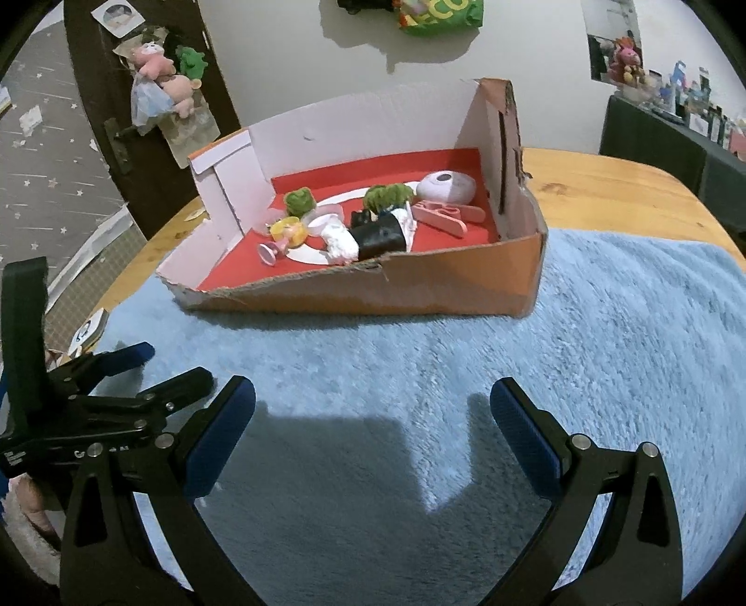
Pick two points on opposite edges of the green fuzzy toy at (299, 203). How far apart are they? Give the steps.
Physical size ~ 2.9 cm
Edges: (286, 208), (314, 198)
Apparent size = sqrt((314 - 286)**2 + (208 - 198)**2) = 30 px
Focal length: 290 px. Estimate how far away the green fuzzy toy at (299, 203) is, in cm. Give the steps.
Depth = focal length * physical size / apparent size = 290 * 2.9 / 30 = 28.0 cm
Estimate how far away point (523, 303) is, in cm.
13.7
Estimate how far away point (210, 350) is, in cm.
18.7
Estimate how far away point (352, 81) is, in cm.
101.9
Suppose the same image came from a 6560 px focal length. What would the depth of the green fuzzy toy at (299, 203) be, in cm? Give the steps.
Depth = focal length * physical size / apparent size = 6560 * 2.9 / 30 = 634.1 cm
